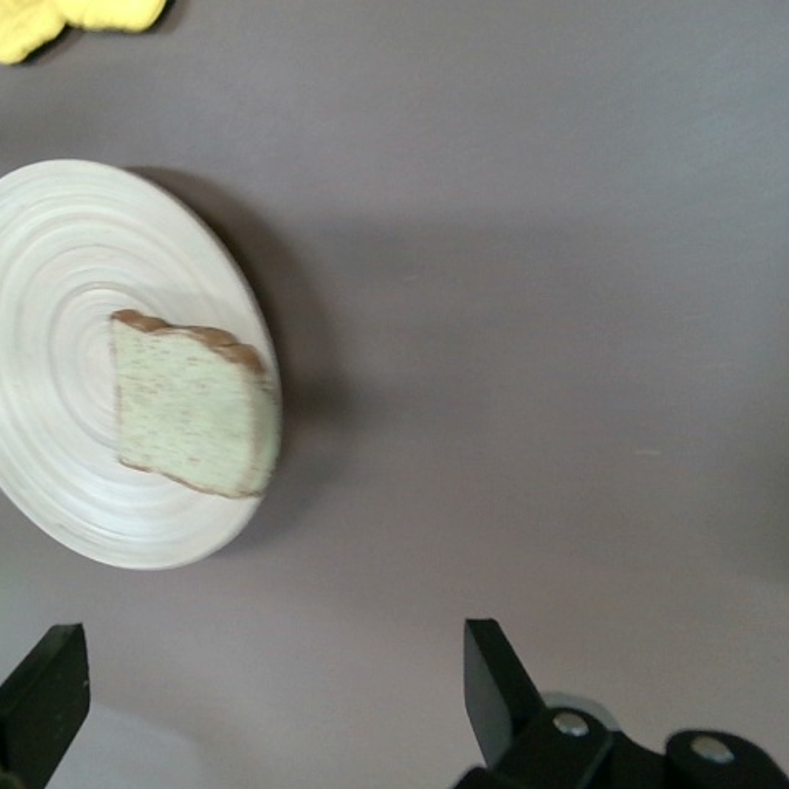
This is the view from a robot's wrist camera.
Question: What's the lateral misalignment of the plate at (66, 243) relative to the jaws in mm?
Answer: 166 to the left

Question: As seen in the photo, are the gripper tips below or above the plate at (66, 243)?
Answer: below

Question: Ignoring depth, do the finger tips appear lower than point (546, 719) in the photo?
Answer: no

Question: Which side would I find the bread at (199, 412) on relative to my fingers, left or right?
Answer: left

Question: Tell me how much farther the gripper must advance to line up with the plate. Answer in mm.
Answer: 312

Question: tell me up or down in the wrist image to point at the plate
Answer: up

